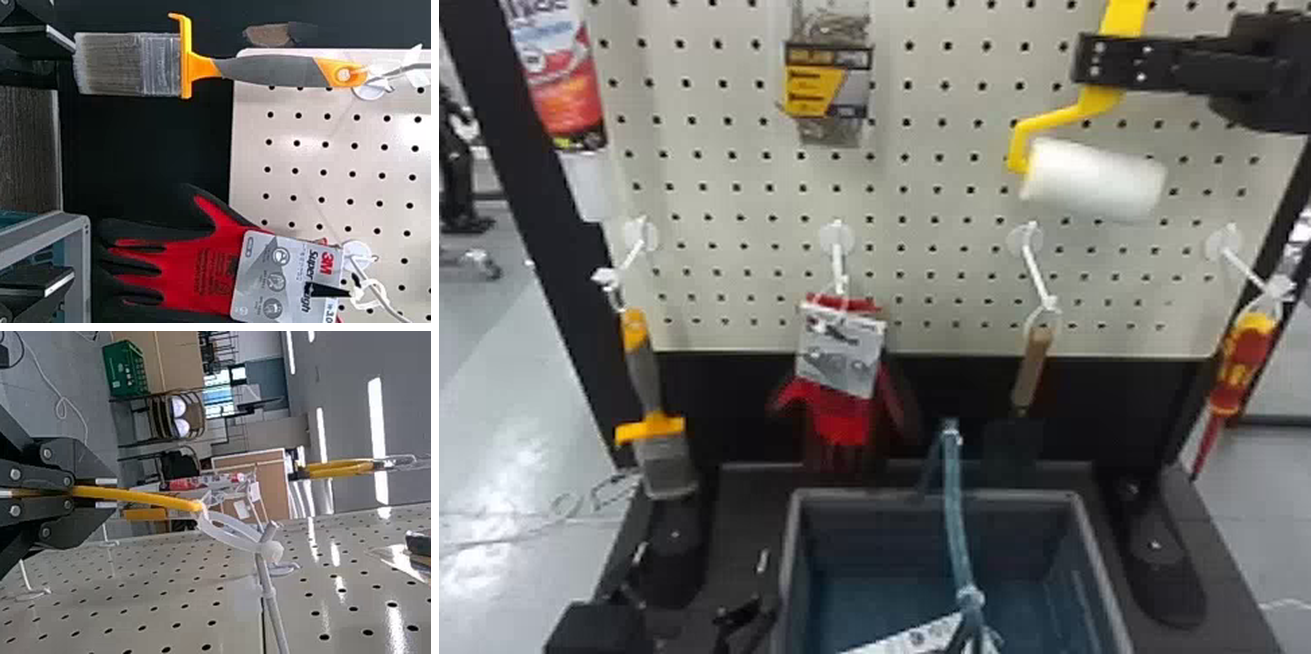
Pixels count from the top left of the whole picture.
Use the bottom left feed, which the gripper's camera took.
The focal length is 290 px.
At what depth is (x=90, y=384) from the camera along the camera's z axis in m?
2.76

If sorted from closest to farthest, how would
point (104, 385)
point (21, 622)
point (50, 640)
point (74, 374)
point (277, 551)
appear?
point (277, 551) < point (50, 640) < point (21, 622) < point (74, 374) < point (104, 385)

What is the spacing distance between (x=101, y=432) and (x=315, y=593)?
2.92 m

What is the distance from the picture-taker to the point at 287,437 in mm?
6177

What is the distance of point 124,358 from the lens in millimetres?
3115

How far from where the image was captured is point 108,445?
295.6 cm

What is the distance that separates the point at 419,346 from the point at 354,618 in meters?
2.56

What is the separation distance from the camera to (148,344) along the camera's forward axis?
3364 millimetres

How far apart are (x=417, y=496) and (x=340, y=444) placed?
1887 millimetres

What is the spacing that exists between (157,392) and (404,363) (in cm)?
250.4

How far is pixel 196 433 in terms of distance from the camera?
11.070 feet

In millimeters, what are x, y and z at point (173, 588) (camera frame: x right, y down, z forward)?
(-44, 100, 308)

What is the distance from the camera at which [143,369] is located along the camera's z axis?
337.3 cm

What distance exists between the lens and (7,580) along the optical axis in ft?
1.36

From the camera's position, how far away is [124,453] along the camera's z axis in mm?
3321

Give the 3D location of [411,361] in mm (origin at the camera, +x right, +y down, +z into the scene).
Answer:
(1506, -1012, 2136)

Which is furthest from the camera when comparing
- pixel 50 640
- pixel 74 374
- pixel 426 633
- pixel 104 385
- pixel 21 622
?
pixel 104 385

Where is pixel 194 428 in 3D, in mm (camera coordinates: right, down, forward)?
(-234, -730, 3353)

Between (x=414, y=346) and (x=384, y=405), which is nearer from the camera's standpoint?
(x=414, y=346)

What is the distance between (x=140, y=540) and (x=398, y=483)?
8.893 ft

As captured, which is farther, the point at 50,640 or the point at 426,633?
the point at 50,640

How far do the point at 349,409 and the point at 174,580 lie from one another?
376.7cm

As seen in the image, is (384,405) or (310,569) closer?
(310,569)
